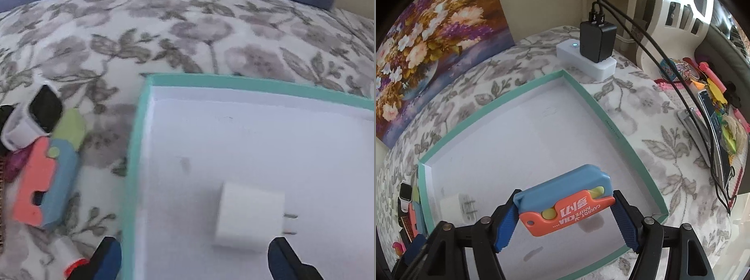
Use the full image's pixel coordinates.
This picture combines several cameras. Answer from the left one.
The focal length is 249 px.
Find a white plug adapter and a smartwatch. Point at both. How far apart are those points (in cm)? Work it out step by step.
White plug adapter: pixel (250, 216), depth ≈ 14.9 cm
Smartwatch: pixel (36, 119), depth ≈ 16.1 cm
Offset across the image ≈ 17.0 cm
Depth offset = 16.1 - 14.9 = 1.2 cm
Straight-line distance = sqrt(offset across the image^2 + depth offset^2) = sqrt(17.0^2 + 1.2^2) = 17.0 cm
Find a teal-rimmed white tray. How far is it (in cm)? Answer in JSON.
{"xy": [132, 158], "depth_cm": 15.8}
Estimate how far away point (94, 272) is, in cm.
8.1
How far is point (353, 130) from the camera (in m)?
0.212
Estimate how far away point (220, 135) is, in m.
0.198
